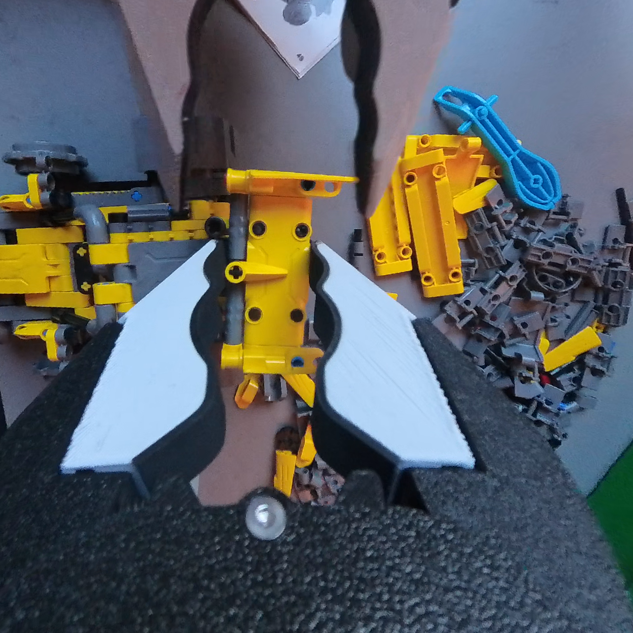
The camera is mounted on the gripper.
From the viewpoint of this photo, the yellow studless-brick sub-assembly at 274,300 is 0.14 meters away.
The grey table at 20,58 sits 0.18 meters from the camera.
Pixel 244,610 appears at a camera distance of 0.05 meters.
In this image, the depth of pixel 148,568 is roughly 0.05 meters.
For the printed sheet at 300,25 versus pixel 621,562, the deeper object is pixel 621,562.
Between pixel 160,113 and pixel 479,239, the lens is nearest to pixel 160,113.
The scene depth at pixel 65,130 is 0.19 meters.
